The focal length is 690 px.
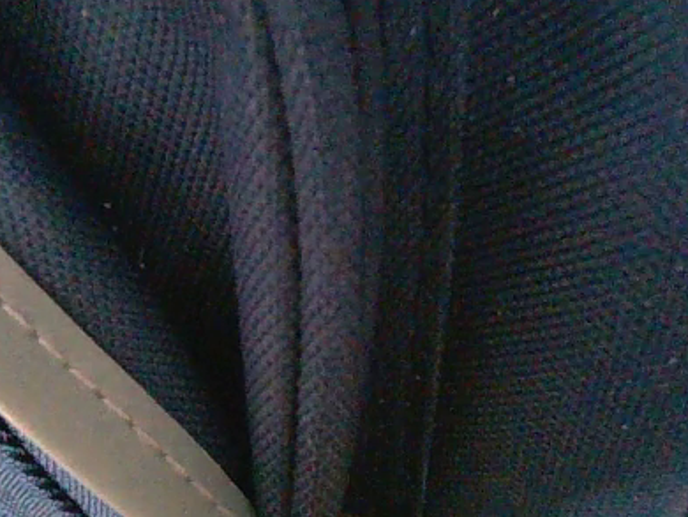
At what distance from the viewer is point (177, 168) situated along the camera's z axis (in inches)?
2.78

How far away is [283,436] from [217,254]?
0.070ft

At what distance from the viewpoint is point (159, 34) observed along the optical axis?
65 millimetres

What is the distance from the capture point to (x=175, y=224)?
0.242 ft

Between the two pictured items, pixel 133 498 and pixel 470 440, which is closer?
pixel 133 498

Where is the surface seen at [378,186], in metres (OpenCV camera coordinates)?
(0.003, -0.007, 0.066)

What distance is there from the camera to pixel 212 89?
6.7 cm

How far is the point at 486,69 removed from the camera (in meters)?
0.070

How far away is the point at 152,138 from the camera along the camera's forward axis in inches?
2.72

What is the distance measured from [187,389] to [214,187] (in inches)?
0.83

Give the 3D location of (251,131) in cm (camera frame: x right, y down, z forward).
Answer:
(-0.8, -1.1, 5.9)

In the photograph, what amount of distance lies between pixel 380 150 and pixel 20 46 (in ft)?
0.118

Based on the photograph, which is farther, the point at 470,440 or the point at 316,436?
the point at 470,440

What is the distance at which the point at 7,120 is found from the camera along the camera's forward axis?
5.9 cm

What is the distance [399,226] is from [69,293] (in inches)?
1.28

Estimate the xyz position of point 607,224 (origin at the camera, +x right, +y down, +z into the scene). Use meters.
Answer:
(0.027, -0.003, 0.073)

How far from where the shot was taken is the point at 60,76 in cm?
6.7

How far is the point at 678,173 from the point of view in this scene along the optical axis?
0.232ft

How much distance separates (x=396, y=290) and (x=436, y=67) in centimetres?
2.3
